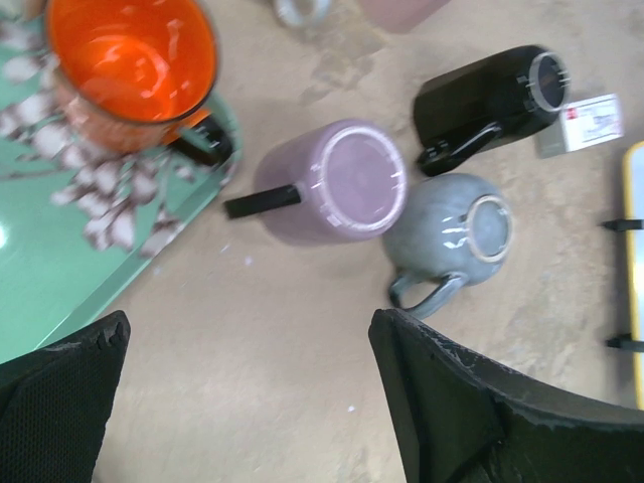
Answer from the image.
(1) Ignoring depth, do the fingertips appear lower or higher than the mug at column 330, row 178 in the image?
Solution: lower
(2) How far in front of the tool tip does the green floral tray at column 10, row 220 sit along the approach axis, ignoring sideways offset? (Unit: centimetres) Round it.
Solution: 11 centimetres
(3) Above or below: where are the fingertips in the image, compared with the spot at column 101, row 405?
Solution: above
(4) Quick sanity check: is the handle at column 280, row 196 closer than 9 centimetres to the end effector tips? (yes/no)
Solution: no
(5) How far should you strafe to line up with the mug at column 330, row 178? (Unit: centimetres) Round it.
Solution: 4 centimetres to the right
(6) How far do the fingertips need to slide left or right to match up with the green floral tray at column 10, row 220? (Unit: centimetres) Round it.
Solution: 16 centimetres to the left
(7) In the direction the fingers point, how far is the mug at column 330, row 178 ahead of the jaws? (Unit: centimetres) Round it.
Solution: 14 centimetres
